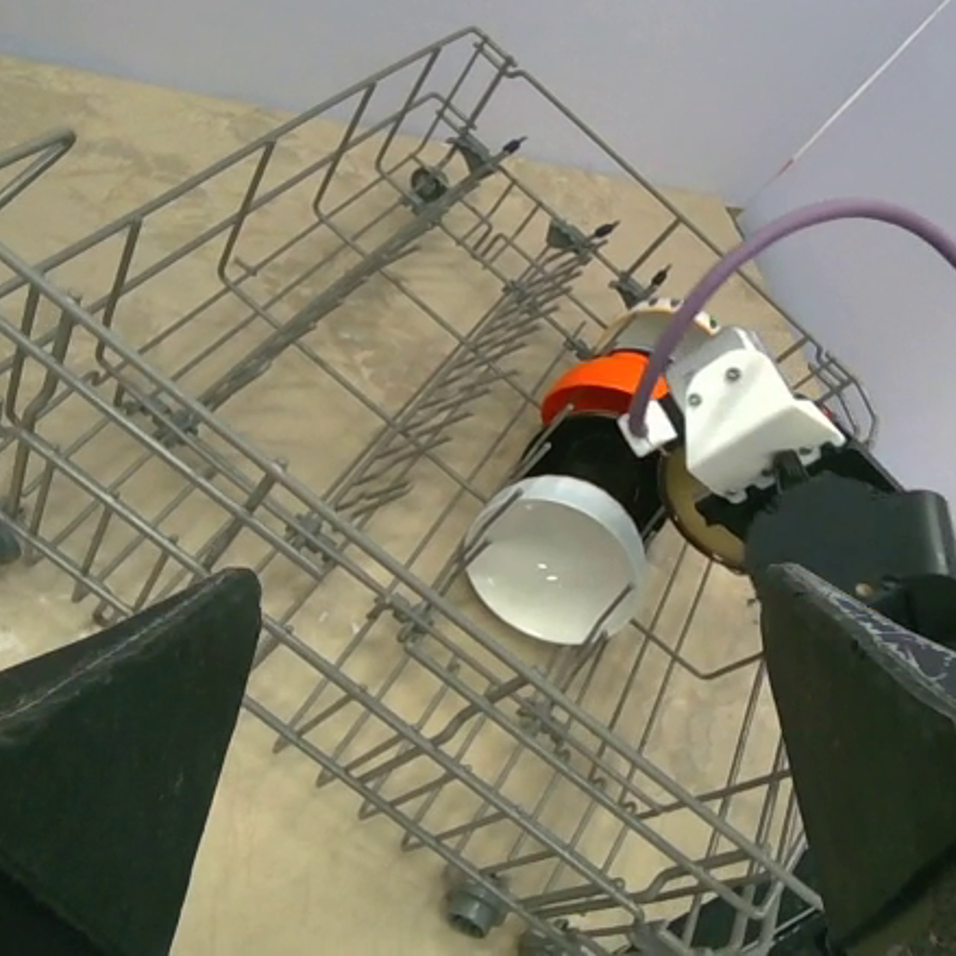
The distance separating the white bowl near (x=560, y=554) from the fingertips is 40 cm.
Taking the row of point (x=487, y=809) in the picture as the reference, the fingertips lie above it.
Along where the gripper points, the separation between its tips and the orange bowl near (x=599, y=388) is 34 cm.
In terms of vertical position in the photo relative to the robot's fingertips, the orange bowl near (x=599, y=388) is further up.
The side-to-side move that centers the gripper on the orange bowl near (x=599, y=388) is 4 cm right.
